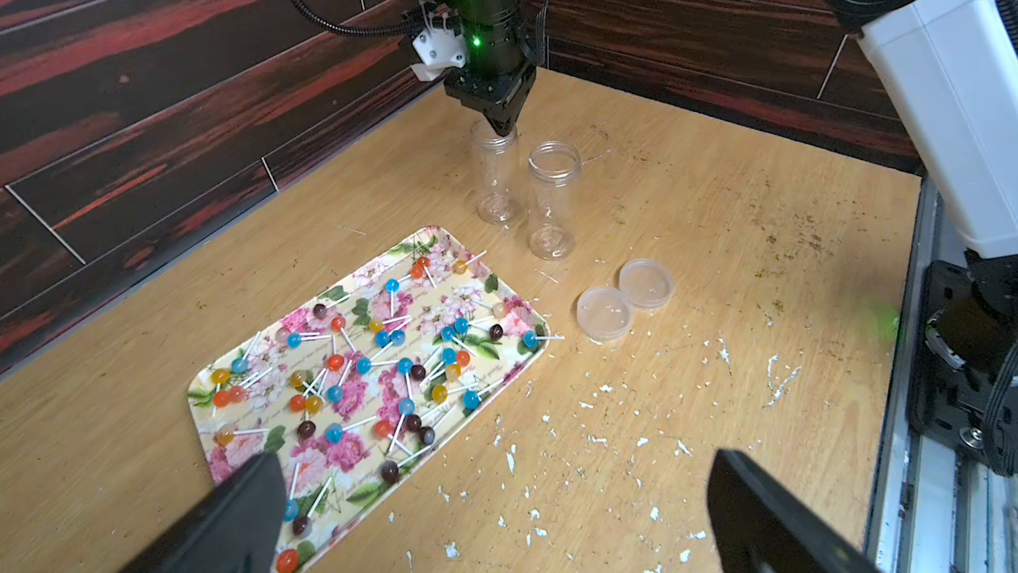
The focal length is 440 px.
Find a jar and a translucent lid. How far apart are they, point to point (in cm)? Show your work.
Jar: at (553, 160), depth ~ 46.1 cm
Translucent lid: at (605, 313), depth ~ 45.0 cm
Difference in the image plane ~ 15.6 cm
Depth difference = 46.1 - 45.0 = 1.1 cm
Straight-line distance = sqrt(difference in the image plane**2 + depth difference**2) = sqrt(15.6**2 + 1.1**2) = 15.6 cm
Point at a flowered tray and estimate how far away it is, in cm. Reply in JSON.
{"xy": [237, 404], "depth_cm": 40.9}
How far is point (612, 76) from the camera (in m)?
0.785
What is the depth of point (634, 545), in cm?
31.9
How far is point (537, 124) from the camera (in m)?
0.695
